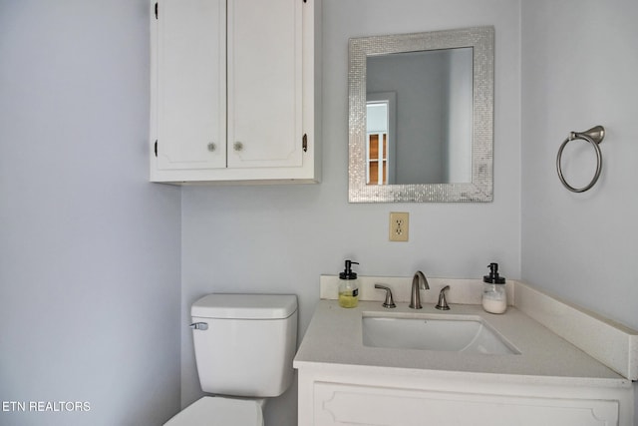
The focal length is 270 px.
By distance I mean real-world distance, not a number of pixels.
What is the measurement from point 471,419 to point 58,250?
1183 mm

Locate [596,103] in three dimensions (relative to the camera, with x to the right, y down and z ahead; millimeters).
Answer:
(782, -309, 772)

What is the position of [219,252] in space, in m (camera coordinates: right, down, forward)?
(-0.49, 0.20, 1.34)

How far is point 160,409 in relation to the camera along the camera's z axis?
1176 millimetres

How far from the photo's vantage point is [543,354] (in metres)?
0.75

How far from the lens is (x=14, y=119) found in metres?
0.68

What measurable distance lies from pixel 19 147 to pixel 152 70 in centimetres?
57

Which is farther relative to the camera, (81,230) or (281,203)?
(281,203)

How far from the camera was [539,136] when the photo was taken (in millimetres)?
1036

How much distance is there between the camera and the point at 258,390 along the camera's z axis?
1.13 metres

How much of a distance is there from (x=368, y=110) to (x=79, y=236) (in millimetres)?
1160

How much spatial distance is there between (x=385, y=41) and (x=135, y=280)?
144 centimetres

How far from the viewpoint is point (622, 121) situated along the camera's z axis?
691 mm

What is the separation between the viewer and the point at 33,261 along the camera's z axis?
2.35 feet

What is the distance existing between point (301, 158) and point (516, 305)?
3.48 feet

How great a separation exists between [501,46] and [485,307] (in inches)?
43.1

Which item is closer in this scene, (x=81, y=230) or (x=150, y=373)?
(x=81, y=230)

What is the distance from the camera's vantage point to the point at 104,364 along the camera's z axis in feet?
2.94

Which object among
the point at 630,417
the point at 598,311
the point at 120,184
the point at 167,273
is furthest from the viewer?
the point at 167,273

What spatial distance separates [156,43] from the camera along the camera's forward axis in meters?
1.08

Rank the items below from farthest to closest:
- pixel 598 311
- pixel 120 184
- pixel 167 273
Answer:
pixel 167 273 > pixel 120 184 > pixel 598 311

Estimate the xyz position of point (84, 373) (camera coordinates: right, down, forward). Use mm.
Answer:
(-710, 486, 830)

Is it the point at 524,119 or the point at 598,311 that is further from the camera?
the point at 524,119
